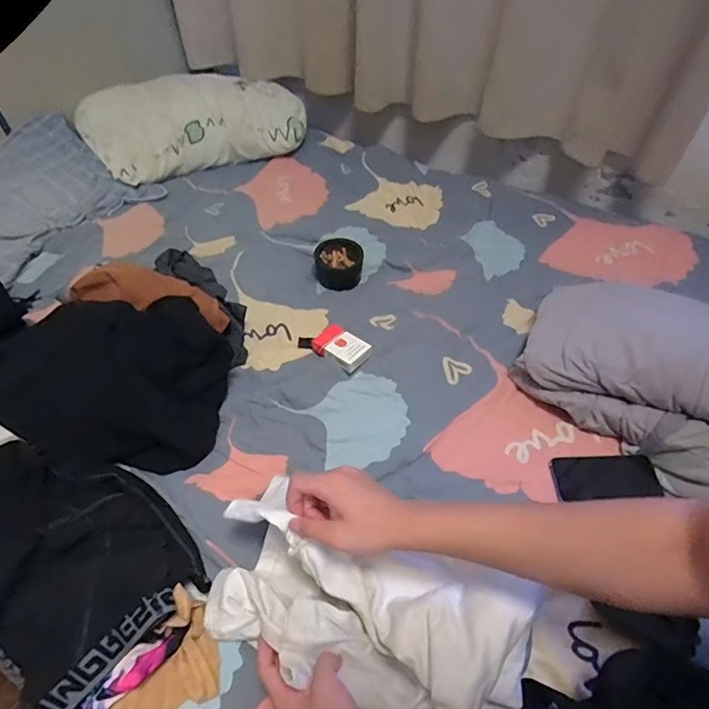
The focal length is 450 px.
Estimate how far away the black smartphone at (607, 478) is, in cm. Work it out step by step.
Opposite edges: (552, 479), (655, 473)
Actual span across the line of sight: about 15.0 cm
Span in the image = sqrt((655 - 552)^2 + (479 - 473)^2) = 103 px
Distance from the camera = focal length * actual span / span in the image = 450 * 15.0 / 103 = 65.5 cm
